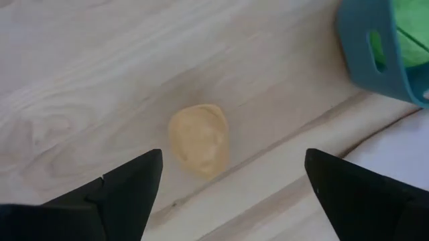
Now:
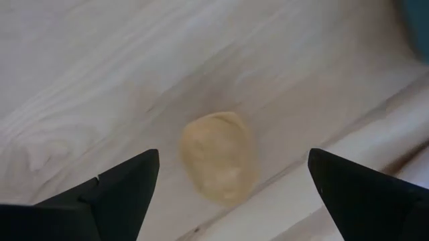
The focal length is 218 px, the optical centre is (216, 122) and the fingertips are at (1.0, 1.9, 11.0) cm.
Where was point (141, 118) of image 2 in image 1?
[137, 104]
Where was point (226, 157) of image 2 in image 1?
[208, 140]
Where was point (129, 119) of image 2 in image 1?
[127, 104]
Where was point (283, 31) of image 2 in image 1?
[255, 49]
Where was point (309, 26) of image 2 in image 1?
[275, 48]
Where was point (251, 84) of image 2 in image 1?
[230, 86]
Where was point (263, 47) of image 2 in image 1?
[239, 59]
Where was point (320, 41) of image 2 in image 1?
[282, 61]
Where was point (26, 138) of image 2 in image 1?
[31, 112]
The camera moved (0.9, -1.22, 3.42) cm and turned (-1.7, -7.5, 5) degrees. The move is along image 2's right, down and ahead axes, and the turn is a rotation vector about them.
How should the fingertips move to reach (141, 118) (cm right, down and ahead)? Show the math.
In image 1: (137, 104)
Lens distortion: small
With the camera's turn undone = (137, 104) rotated by (1.7, 7.5, -5) degrees = (166, 104)
Disparity in x = 166 − 141 = 25 px
Pixels from centre = 166 − 216 = -50 px
Depth = (focal length × move right − pixels from centre × move ahead) / disparity = (218 × 0.9 − (-50) × 3.42) / 25 = (196.2 − (-171)) / 25 = 367.2 / 25 = 14.7 cm
Right of the camera = (x − centre x) × depth / focal length = (141 − 216) × 14.7 / 218 = -5.1 cm
Down from the camera = (y − centre y) × depth / focal length = (118 − 122) × 14.7 / 218 = -0.3 cm
From the fingertips = (right, down, depth) − fingertips = (-5.1, -0.3, 14.7) − (1.0, 1.9, 11.0) = (-6.1, -2.2, 3.7) cm
If I closed now, would that point be between the fingertips? no
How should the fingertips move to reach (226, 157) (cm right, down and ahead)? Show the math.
In image 1: (208, 140)
Lens distortion: small
With the camera's turn undone = (208, 140) rotated by (1.7, 7.5, -5) degrees = (238, 133)
Disparity in y = 133 − 157 = -24 px
Pixels from centre = 133 − 122 = 11 px
Depth = (focal length × move down − pixels from centre × move ahead) / disparity = (218 × (-1.22) − 11 × 3.42) / (-24) = (-265.96 − 37.62) / (-24) = -303.58 / (-24) = 12.6 cm
Right of the camera = (x − centre x) × depth / focal length = (226 − 216) × 12.6 / 218 = 0.6 cm
Down from the camera = (y − centre y) × depth / focal length = (157 − 122) × 12.6 / 218 = 2.0 cm
From the fingertips = (right, down, depth) − fingertips = (0.6, 2.0, 12.6) − (1.0, 1.9, 11.0) = (-0.4, 0.1, 1.6) cm
If I closed now, would that point be between the fingertips? no
